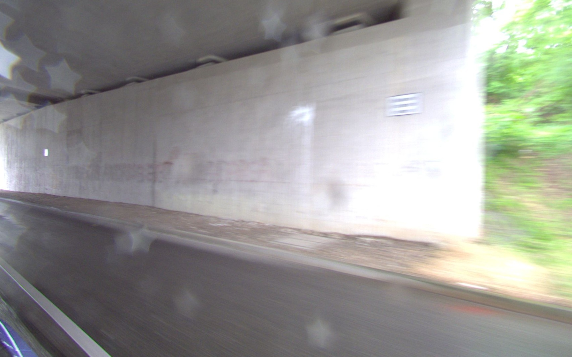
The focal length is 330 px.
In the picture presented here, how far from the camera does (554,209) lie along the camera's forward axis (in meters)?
6.56

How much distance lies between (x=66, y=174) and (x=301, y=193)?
1778 cm

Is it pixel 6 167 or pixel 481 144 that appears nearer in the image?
pixel 481 144

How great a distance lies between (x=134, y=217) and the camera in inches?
437

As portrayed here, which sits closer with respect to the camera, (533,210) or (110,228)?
(533,210)

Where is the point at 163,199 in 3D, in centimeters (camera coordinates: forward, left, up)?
(1281, 477, -78)

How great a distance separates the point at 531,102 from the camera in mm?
14117

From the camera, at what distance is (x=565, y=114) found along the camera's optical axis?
11.8 meters

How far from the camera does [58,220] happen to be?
11.2m

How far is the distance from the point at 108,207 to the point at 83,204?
8.71 ft

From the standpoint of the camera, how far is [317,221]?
8315 mm

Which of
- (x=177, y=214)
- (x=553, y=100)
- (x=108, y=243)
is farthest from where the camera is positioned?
(x=108, y=243)

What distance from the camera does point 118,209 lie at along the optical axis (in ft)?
43.5

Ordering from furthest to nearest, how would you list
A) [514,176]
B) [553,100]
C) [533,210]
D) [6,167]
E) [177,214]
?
1. [6,167]
2. [553,100]
3. [177,214]
4. [514,176]
5. [533,210]

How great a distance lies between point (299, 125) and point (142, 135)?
328 inches

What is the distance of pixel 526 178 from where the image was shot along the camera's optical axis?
780 centimetres

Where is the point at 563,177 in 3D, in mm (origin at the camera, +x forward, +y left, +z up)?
(7638, -6132, 23)

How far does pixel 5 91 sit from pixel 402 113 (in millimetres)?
25117

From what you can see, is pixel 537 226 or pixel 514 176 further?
pixel 514 176

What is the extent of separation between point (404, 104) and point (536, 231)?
10.6 ft

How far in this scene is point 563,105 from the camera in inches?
481

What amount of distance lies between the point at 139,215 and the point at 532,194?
11.2 m

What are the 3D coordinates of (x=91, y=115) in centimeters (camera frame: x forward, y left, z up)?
(1741, 1039, 326)
